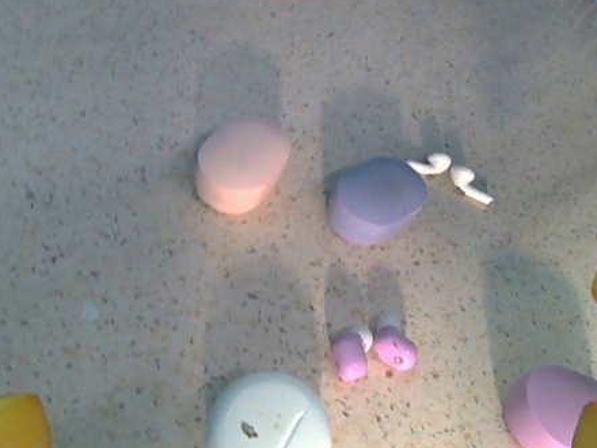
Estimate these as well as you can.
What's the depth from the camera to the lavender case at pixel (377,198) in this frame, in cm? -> 27.9 cm
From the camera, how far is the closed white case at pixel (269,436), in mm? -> 195 mm
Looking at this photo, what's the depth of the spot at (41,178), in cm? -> 26.3 cm
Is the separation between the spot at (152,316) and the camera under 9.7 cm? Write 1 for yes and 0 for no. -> 0
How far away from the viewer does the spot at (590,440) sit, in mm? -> 82 mm
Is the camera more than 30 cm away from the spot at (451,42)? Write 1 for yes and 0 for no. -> 1
